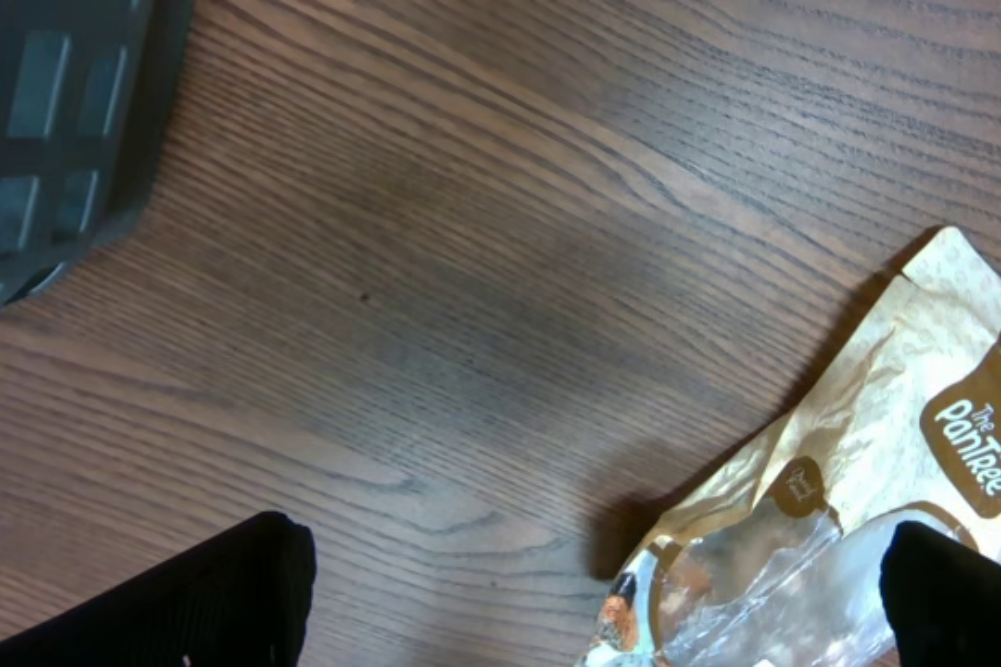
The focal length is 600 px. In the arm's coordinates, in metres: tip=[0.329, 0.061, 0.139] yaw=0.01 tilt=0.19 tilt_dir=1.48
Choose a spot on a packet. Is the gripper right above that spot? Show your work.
Packet: at (950, 434)
Spot straight below the gripper: (580, 323)
Gap right in the picture ≈ 0.142 m
Gap up in the picture ≈ -0.037 m
Picture right, in the arm's axes = (cos(yaw), sin(yaw)) = (cos(0.01), sin(0.01)) = (1.000, 0.010)
Picture up, in the arm's axes = (-sin(yaw), cos(yaw)) = (-0.010, 1.000)
Move = gap right × picture right + gap up × picture up = 0.142 × (1.000, 0.010) + (-0.037) × (-0.010, 1.000) = (0.142, -0.036) m
Target = tip + move = (0.329, 0.061) + (0.142, -0.036) = (0.471, 0.025) m
Distance to move = √(0.142² + (-0.036)²) = 0.146 m
Lined up (within 0.02 m)? 0.146 ≥ 0.02, so no
